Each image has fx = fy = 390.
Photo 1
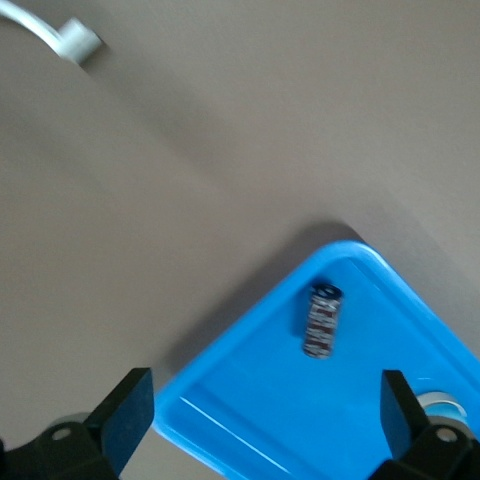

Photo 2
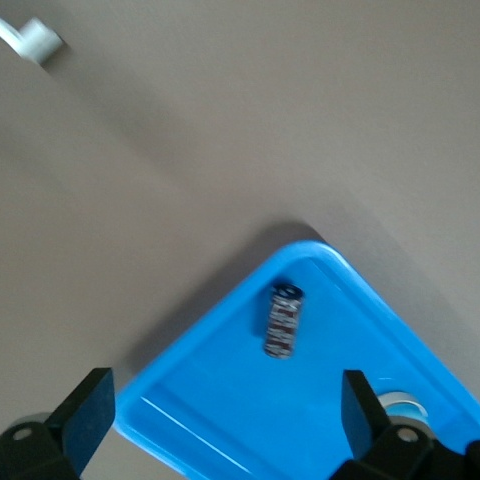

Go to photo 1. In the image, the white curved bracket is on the left.
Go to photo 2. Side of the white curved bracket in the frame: left.
